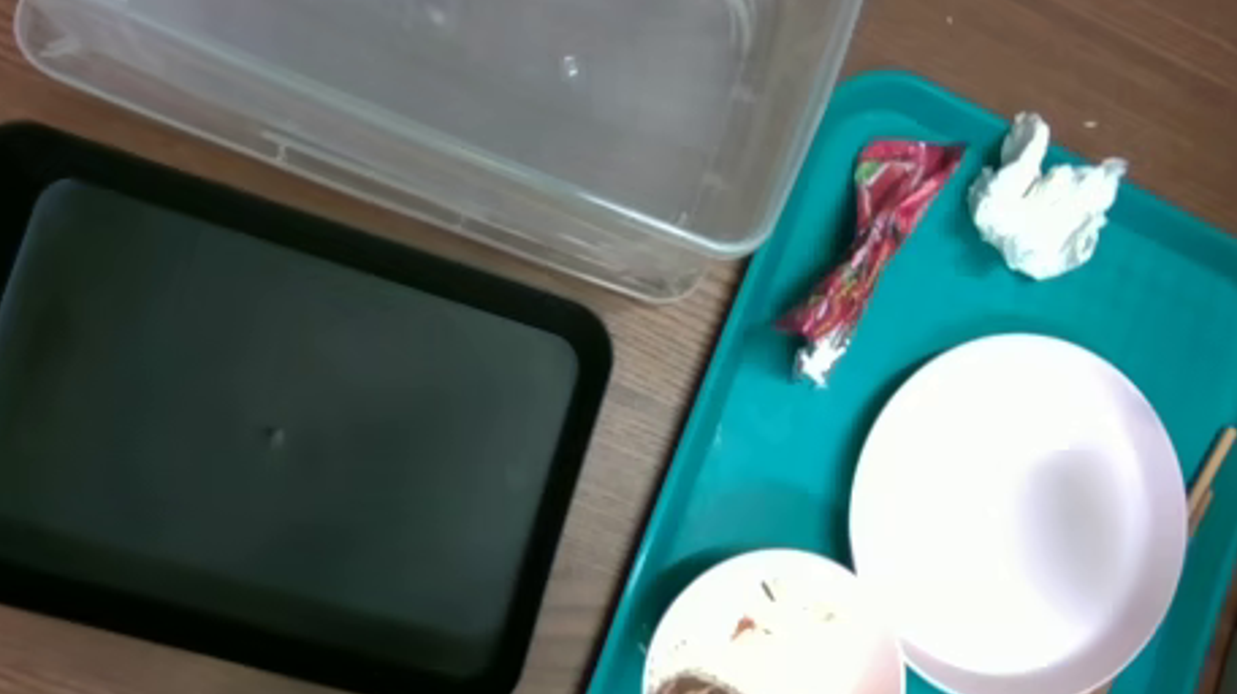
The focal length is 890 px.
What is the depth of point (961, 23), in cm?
46.2
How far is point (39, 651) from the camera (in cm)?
37.4
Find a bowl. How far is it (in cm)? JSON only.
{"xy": [842, 662], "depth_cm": 41.6}
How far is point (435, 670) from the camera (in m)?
0.40
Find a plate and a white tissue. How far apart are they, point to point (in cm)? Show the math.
Plate: pixel (1018, 486), depth ~ 45.5 cm
White tissue: pixel (1043, 207), depth ~ 42.9 cm
Offset in the image plane ~ 13.7 cm
Depth offset = 45.5 - 42.9 = 2.6 cm
Distance = sqrt(offset in the image plane**2 + depth offset**2) = sqrt(13.7**2 + 2.6**2) = 13.9 cm
